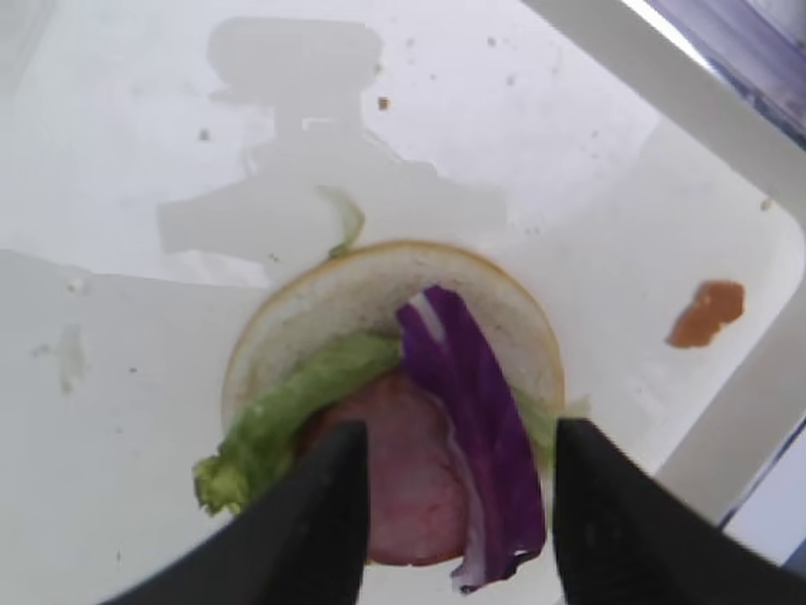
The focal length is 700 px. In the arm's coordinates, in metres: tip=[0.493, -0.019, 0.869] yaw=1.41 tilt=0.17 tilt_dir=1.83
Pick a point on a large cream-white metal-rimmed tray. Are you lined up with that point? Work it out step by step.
Large cream-white metal-rimmed tray: pixel (173, 131)
Spot straight below the gripper: (433, 379)
Offset right in the picture ≈ -0.056 m
Offset up in the picture ≈ 0.053 m
Picture right, in the arm's axes = (cos(yaw), sin(yaw)) = (cos(1.41), sin(1.41)) = (0.160, 0.987)
Picture up, in the arm's axes = (-sin(yaw), cos(yaw)) = (-0.987, 0.160)
Move = offset right · picture right + offset up · picture up = -0.056 · (0.160, 0.987) + 0.053 · (-0.987, 0.160) = (-0.061, -0.047) m
New position = tip + move = (0.493, -0.019) + (-0.061, -0.047) = (0.432, -0.066) m
Distance to move = √((-0.061)² + (-0.047)²) = 0.077 m
Lined up (within 0.02 m)? 0.077 ≥ 0.02, so no
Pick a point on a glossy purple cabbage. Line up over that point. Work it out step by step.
Glossy purple cabbage: pixel (448, 357)
Spot straight below the gripper: (433, 379)
Offset right in the picture ≈ 0.004 m
Offset up in the picture ≈ 0.005 m
Picture right, in the arm's axes = (cos(yaw), sin(yaw)) = (cos(1.41), sin(1.41)) = (0.160, 0.987)
Picture up, in the arm's axes = (-sin(yaw), cos(yaw)) = (-0.987, 0.160)
Move = offset right · picture right + offset up · picture up = 0.004 · (0.160, 0.987) + 0.005 · (-0.987, 0.160) = (-0.004, 0.005) m
New position = tip + move = (0.493, -0.019) + (-0.004, 0.005) = (0.489, -0.014) m
Distance to move = √((-0.004)² + 0.005²) = 0.006 m
Lined up before moving (within 0.02 m)? 0.006 < 0.02, so yes
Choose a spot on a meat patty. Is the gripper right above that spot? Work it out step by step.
Meat patty: pixel (417, 485)
Spot straight below the gripper: (433, 379)
Offset right in the picture ≈ -0.003 m
Offset up in the picture ≈ -0.029 m
Picture right, in the arm's axes = (cos(yaw), sin(yaw)) = (cos(1.41), sin(1.41)) = (0.160, 0.987)
Picture up, in the arm's axes = (-sin(yaw), cos(yaw)) = (-0.987, 0.160)
Move = offset right · picture right + offset up · picture up = -0.003 · (0.160, 0.987) + (-0.029) · (-0.987, 0.160) = (0.028, -0.008) m
New position = tip + move = (0.493, -0.019) + (0.028, -0.008) = (0.521, -0.027) m
Distance to move = √(0.028² + (-0.008)²) = 0.029 m
Lined up (within 0.02 m)? 0.029 ≥ 0.02, so no
